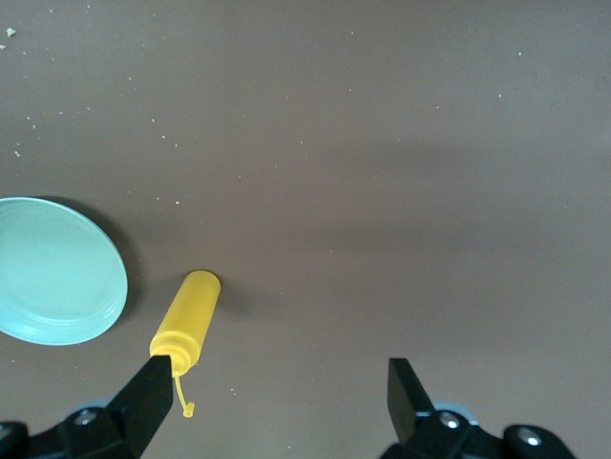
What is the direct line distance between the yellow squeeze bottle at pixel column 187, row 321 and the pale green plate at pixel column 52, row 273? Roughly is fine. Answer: Around 0.22 m
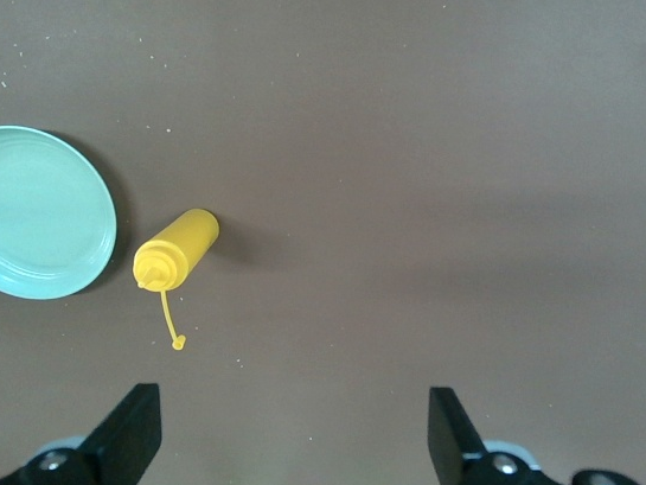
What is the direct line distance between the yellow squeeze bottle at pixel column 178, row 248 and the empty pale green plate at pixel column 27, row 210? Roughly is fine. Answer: Around 0.25 m
